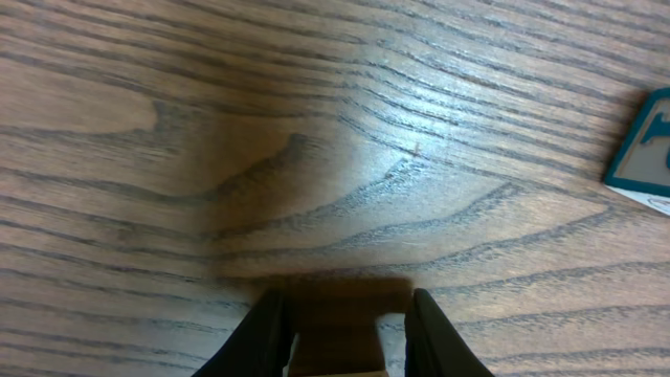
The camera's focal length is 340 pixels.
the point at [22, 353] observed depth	9.7 centimeters.
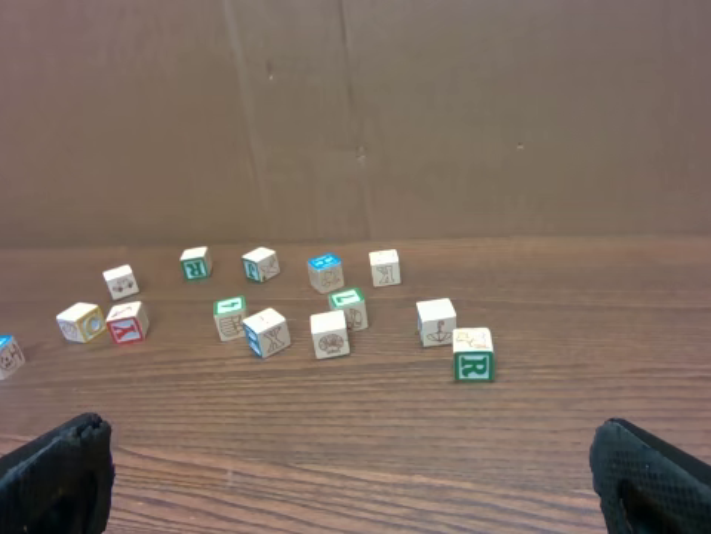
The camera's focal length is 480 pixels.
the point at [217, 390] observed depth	40.3 centimeters.
